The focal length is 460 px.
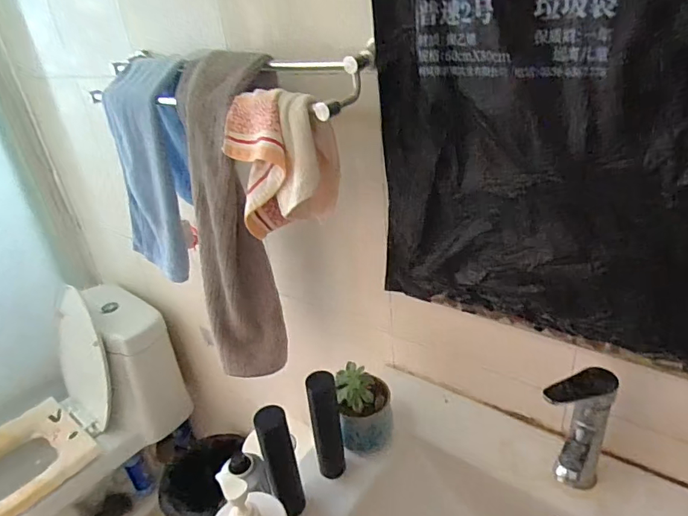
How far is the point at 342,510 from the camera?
0.655 metres

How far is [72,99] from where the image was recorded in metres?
1.451

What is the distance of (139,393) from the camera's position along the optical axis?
4.246 feet

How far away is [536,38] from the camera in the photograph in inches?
18.79

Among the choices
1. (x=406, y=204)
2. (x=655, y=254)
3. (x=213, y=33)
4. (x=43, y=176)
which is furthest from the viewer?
(x=213, y=33)

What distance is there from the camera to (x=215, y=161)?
67.2 cm

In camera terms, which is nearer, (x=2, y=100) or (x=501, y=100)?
(x=501, y=100)

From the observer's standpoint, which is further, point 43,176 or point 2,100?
point 43,176

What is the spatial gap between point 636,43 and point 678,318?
0.296 meters

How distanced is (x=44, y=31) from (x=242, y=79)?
108.0cm

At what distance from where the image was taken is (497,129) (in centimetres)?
54.5

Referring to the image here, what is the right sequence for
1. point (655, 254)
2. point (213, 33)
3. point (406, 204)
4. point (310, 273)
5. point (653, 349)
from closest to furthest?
point (655, 254) < point (653, 349) < point (406, 204) < point (310, 273) < point (213, 33)

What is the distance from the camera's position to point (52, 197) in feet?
4.806

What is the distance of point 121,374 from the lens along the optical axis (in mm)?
1269

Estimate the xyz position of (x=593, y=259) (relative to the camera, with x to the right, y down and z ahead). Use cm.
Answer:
(29.3, 0.2, 54.2)

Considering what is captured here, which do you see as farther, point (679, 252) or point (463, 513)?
point (463, 513)

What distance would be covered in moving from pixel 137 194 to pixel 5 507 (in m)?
0.840

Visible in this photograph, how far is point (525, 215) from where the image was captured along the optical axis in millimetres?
571

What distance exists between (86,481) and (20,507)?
160 millimetres

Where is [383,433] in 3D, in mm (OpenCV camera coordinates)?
(60, 267, 699)

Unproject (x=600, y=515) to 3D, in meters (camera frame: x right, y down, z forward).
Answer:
(0.346, 0.347, 0.623)

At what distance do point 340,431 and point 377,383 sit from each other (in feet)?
0.294

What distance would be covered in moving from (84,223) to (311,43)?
1.354m
